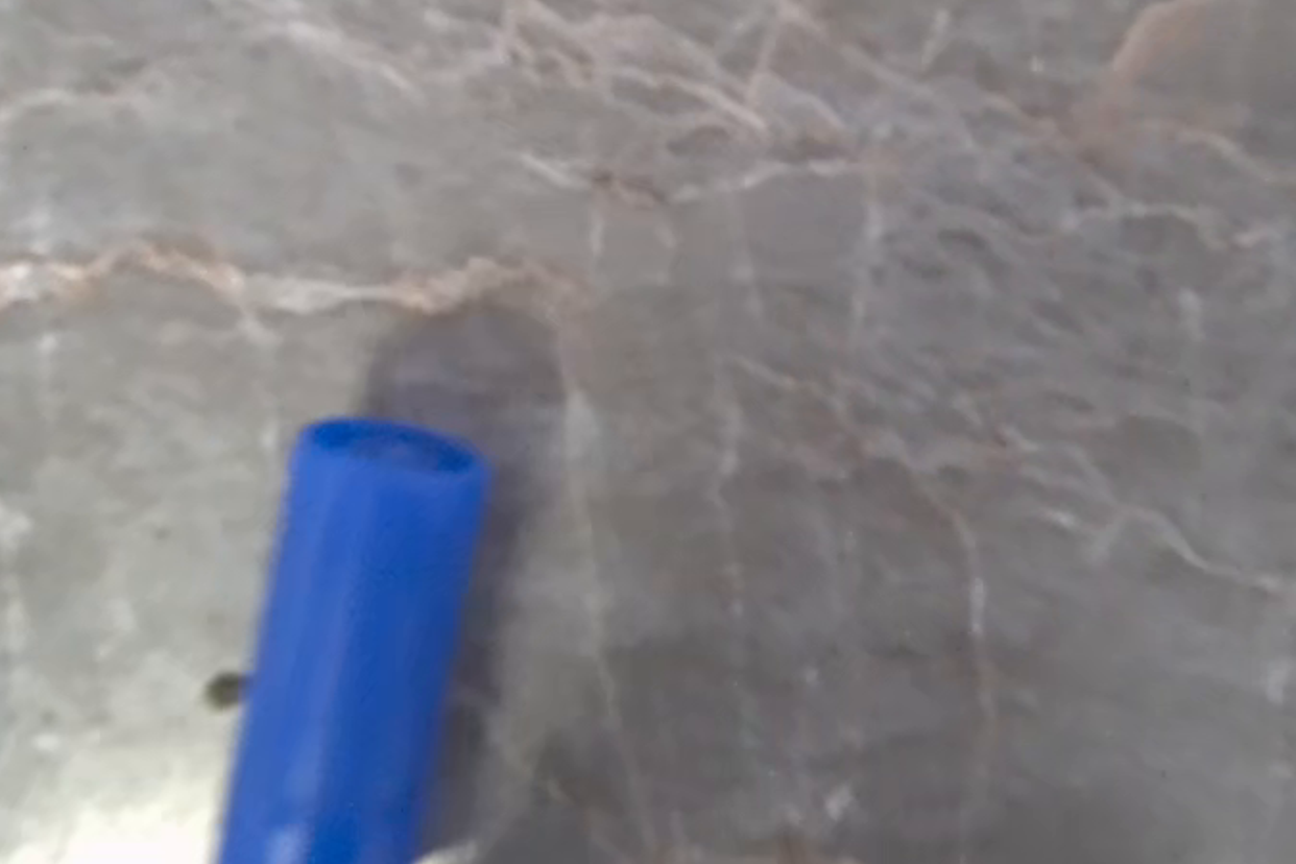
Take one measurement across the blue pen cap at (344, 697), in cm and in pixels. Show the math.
Physical size: about 1.3 cm
Edges: (249, 681), (441, 715)
Apparent size = sqrt((441 - 249)^2 + (715 - 681)^2) = 195 px
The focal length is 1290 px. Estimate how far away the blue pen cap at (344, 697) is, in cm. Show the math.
Distance = focal length * physical size / apparent size = 1290 * 1.3 / 195 = 8.6 cm
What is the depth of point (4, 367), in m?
0.095
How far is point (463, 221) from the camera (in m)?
0.093
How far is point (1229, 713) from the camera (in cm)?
9.7
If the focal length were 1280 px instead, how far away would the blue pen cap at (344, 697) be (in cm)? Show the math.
Distance = focal length * physical size / apparent size = 1280 * 1.3 / 195 = 8.5 cm
